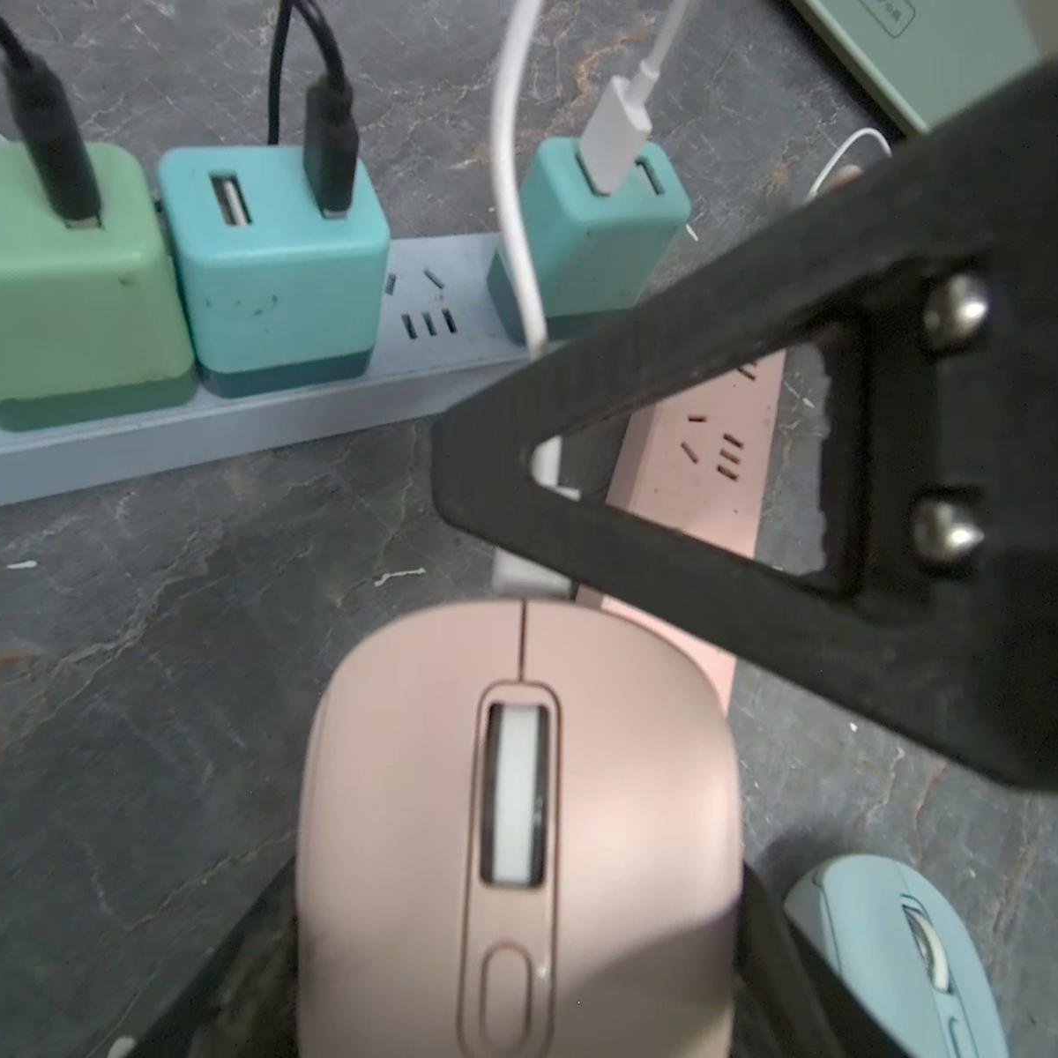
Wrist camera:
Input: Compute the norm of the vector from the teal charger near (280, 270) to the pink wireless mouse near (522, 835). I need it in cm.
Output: Around 10.2 cm, point to point.
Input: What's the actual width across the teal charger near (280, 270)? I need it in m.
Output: Close to 0.040 m.
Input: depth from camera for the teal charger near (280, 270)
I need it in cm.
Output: Close to 11.4 cm.
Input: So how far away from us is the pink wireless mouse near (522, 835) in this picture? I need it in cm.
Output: I'd estimate 7.4 cm.
